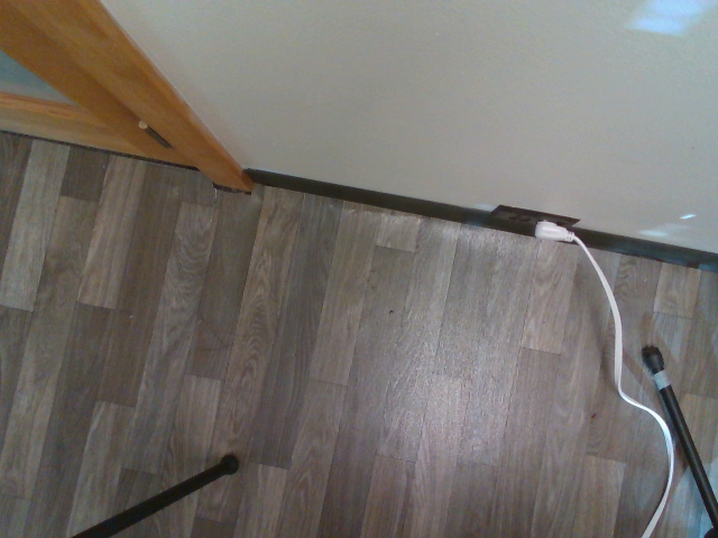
For this image, determine the depth of the white plug at (549, 230).
A. 2.58 m
B. 0.58 m
C. 5.45 m
D. 1.22 m
D. 1.22 m
Depth estimate for the wood-plank floor at (338, 370), please.
A. 0.62 m
B. 2.72 m
C. 1.30 m
D. 0.30 m
C. 1.30 m
How distant is the white plug at (549, 230) from the wood-plank floor at (338, 370)?
A. 0.96 m
B. 0.47 m
B. 0.47 m
Work out how far the point at (11, 487) is from the camera's viewpoint.
A. 1.30 m
B. 0.61 m
A. 1.30 m
I want the one farther from the camera, the point at (336, 204) or the point at (642, 132).
A. the point at (336, 204)
B. the point at (642, 132)
A. the point at (336, 204)
Compute the depth of the point at (615, 251) in camera coordinates.
A. 1.31 m
B. 0.76 m
A. 1.31 m
